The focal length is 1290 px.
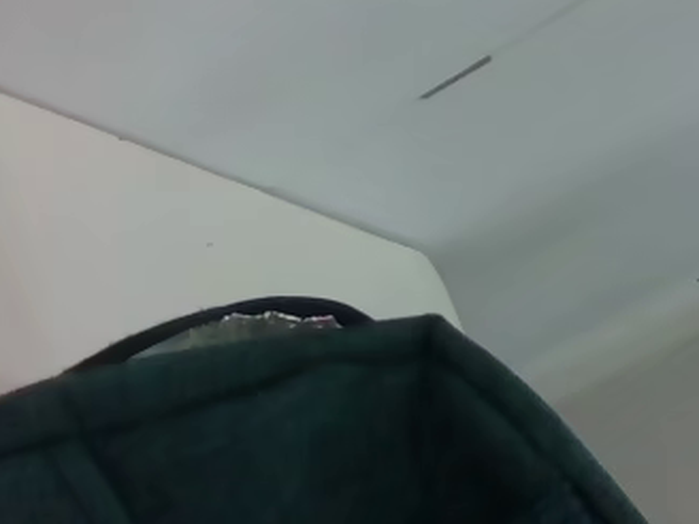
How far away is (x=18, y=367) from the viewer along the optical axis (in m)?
0.468

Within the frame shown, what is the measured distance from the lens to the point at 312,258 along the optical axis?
2.461ft

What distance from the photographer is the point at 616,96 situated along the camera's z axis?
78.3 centimetres

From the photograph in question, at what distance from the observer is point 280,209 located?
74.1 cm

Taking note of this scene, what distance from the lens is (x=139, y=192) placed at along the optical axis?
60.8cm

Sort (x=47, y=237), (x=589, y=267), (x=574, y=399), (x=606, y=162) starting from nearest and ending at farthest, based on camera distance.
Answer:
(x=47, y=237), (x=606, y=162), (x=589, y=267), (x=574, y=399)

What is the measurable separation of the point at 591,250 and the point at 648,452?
0.559 metres

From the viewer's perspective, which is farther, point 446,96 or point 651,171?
point 651,171

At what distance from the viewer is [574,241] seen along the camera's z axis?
40.80 inches

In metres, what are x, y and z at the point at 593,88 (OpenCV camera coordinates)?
(0.143, -0.102, 0.755)

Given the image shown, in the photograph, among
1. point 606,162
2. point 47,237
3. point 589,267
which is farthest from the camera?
point 589,267

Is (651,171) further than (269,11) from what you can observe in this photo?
Yes

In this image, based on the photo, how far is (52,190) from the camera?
54.4cm

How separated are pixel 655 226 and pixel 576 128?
299 mm

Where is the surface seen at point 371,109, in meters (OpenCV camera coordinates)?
(0.012, -0.080, 0.680)

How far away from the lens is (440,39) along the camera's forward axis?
2.071 feet

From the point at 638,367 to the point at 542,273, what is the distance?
1.713 ft

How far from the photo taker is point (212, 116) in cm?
62.6

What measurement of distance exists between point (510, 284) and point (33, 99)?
59.4cm

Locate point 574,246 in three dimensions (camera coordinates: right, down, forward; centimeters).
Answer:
(18.2, -1.3, 104.2)

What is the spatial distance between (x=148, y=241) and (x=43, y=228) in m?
0.074

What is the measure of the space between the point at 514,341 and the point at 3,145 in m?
0.808

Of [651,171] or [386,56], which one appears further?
[651,171]
